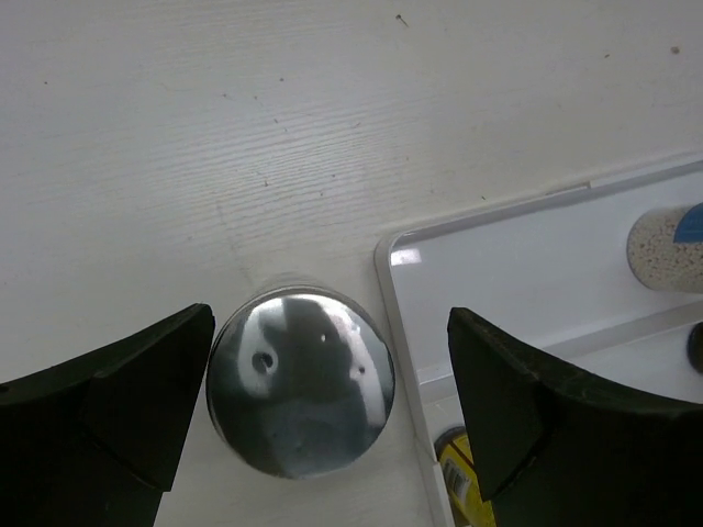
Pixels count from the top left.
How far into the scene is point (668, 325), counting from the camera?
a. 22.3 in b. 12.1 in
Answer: b
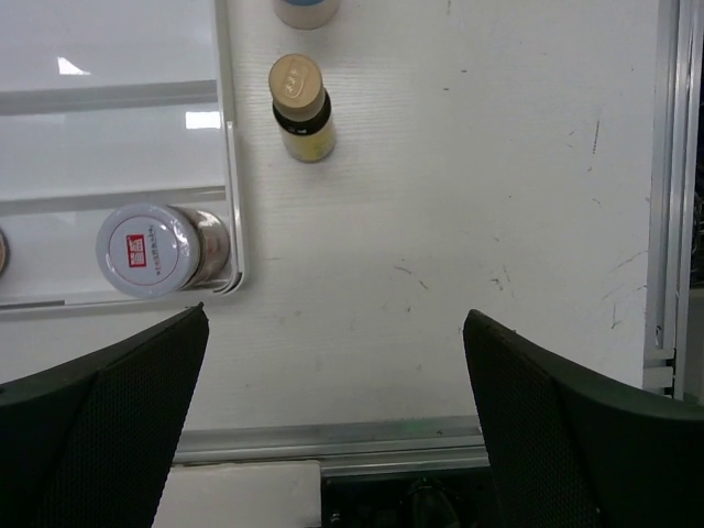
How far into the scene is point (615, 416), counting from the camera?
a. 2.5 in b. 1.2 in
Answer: a
